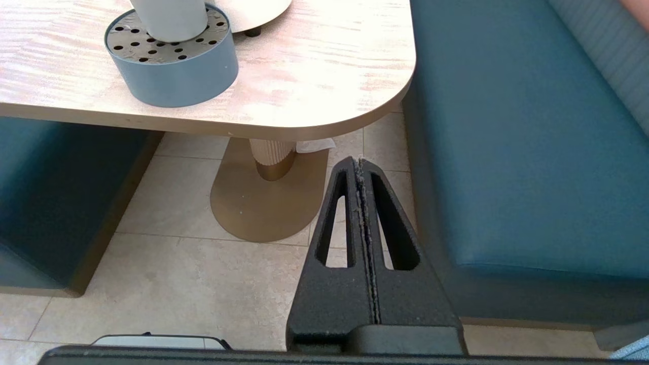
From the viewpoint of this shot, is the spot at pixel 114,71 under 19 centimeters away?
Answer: no
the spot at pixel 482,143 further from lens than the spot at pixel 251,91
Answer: yes
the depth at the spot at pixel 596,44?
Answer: 91.1 centimeters
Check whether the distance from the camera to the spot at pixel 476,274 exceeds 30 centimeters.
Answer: yes
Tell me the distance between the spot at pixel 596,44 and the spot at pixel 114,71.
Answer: 118.0 centimeters
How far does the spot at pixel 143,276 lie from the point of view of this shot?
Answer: 95.0 centimeters
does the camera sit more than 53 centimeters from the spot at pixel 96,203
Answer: yes
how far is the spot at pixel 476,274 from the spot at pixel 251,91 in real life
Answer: 49.9 centimeters
